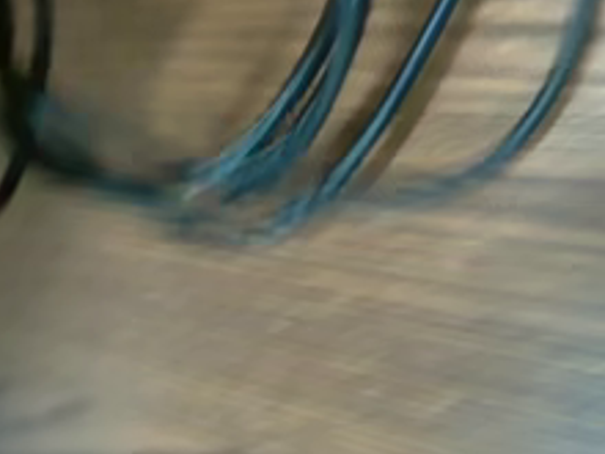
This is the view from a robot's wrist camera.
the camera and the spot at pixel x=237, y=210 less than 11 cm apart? No.
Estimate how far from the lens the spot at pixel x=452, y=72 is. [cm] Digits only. 21.4
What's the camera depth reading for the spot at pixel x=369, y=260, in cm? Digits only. 23.8
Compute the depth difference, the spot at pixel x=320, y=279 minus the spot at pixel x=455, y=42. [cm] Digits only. 3.7
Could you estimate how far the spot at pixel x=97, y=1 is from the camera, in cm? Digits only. 27.9
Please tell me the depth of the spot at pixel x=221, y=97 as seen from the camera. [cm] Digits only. 25.7
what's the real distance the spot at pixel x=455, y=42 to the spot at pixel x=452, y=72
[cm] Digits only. 0.7
